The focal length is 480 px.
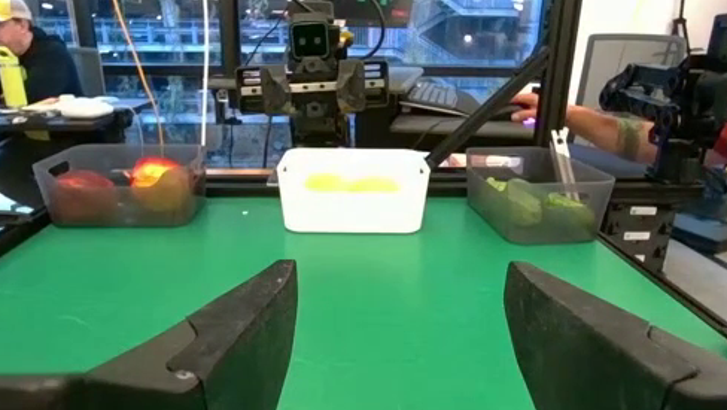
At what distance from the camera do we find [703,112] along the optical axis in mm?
718

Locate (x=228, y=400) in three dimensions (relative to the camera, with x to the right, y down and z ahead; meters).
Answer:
(-0.019, 0.028, 0.068)

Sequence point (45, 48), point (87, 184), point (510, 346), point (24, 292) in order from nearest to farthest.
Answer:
1. point (510, 346)
2. point (24, 292)
3. point (87, 184)
4. point (45, 48)

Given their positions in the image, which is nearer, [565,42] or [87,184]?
[87,184]

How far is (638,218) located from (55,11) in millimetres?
3427

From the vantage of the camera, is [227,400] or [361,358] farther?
[361,358]

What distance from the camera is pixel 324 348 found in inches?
15.50

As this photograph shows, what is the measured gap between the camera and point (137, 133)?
7.105ft

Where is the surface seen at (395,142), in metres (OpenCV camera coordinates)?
(0.068, -0.134, 1.032)

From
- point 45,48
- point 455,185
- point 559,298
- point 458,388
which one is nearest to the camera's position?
point 559,298

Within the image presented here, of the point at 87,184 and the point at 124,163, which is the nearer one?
the point at 87,184

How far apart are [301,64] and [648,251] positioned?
2.133 feet

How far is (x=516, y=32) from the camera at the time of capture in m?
3.268

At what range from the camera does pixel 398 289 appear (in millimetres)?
487

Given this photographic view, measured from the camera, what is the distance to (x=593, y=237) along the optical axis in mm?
612

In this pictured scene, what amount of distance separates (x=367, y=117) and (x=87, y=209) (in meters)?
0.582

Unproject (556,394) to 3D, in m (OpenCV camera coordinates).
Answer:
(0.033, 0.033, 0.084)

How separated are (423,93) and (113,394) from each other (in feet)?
3.867

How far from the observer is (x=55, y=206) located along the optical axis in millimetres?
599

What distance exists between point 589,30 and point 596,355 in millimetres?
3480

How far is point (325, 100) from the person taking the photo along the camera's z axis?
0.583 metres

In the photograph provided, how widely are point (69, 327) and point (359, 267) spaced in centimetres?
27.9

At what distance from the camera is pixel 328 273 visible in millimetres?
515
